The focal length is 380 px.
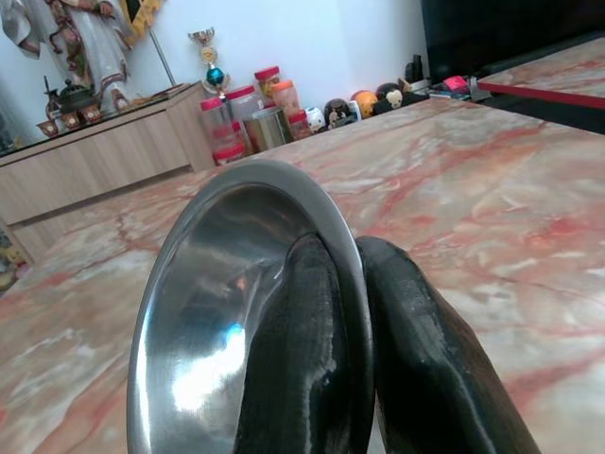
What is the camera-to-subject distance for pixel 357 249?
0.272 feet

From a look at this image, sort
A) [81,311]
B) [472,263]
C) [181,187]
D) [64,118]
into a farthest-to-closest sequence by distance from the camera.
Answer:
1. [64,118]
2. [181,187]
3. [81,311]
4. [472,263]

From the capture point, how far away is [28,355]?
16.05 inches

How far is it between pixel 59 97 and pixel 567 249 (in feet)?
4.125

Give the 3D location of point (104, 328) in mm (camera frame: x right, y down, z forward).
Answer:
(-212, 112, 408)

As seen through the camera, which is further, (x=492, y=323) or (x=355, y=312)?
(x=492, y=323)

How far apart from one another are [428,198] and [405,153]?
0.567 feet

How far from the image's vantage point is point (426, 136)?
0.649 m

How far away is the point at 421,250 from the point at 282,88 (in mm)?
1162

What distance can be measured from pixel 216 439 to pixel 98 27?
4.730 feet

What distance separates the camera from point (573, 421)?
19.7 cm

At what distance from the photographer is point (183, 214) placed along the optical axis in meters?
0.160

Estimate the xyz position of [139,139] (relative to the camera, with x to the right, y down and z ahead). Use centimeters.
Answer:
(-41.0, -21.5, 95.8)

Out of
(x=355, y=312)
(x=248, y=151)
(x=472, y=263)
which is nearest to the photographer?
(x=355, y=312)

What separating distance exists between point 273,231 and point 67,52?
142.4 centimetres

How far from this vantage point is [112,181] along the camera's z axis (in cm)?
99.6

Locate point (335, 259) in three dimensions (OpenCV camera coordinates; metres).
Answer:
(0.007, 0.008, 0.083)

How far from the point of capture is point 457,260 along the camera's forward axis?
33.7cm

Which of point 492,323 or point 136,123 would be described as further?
point 136,123

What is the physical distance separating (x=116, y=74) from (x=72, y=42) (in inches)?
6.13

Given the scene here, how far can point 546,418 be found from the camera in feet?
0.662

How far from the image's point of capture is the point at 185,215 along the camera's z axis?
0.520 feet
